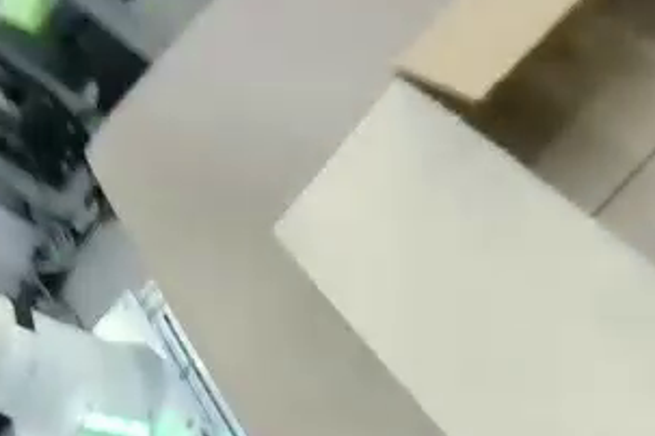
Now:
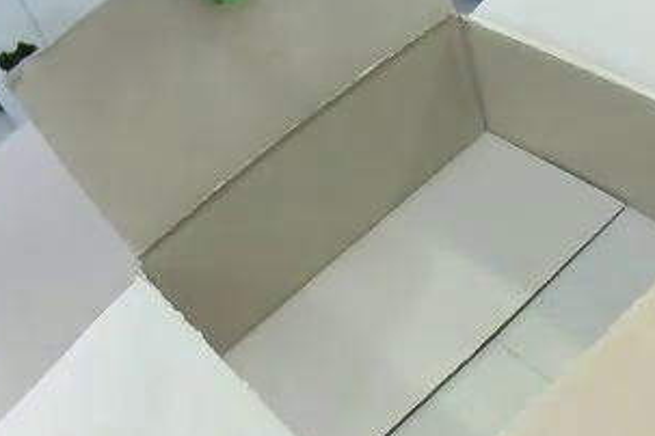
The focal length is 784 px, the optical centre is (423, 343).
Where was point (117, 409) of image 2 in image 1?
[398, 184]
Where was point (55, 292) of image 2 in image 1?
[304, 110]
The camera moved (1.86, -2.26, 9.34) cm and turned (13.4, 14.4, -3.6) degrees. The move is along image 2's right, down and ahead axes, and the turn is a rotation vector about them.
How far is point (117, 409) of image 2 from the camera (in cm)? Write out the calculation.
In image 1: (398, 184)
Lens distortion: too large to triangulate
Estimated depth ≈ 35.2 cm
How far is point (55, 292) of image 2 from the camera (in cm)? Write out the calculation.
In image 1: (304, 110)
Lens distortion: too large to triangulate
Estimated depth ≈ 54.8 cm
